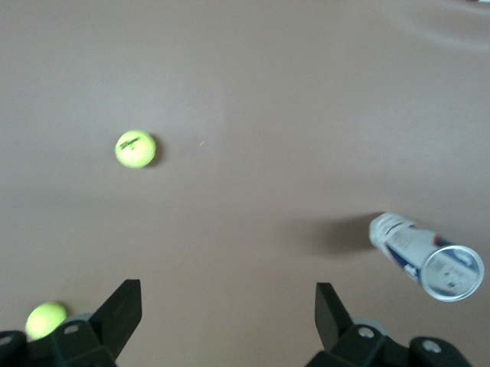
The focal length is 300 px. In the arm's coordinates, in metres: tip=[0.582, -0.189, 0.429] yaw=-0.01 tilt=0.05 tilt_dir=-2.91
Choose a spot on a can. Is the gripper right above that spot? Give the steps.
Can: pixel (448, 269)
Spot straight below the gripper: (253, 195)
Error right in the image ≈ 0.279 m
Error up in the image ≈ -0.084 m
Image right, in the arm's axes = (cos(yaw), sin(yaw)) = (cos(-0.01), sin(-0.01)) = (1.000, -0.010)
Image up, in the arm's axes = (-sin(yaw), cos(yaw)) = (0.010, 1.000)
Move = error right · image right + error up · image up = 0.279 · (1.000, -0.010) + (-0.084) · (0.010, 1.000) = (0.278, -0.087) m
Target = tip + move = (0.582, -0.189) + (0.278, -0.087) = (0.860, -0.276) m
Distance to move = √(0.278² + (-0.087)²) = 0.291 m
Lined up (within 0.02 m)? 0.291 ≥ 0.02, so no
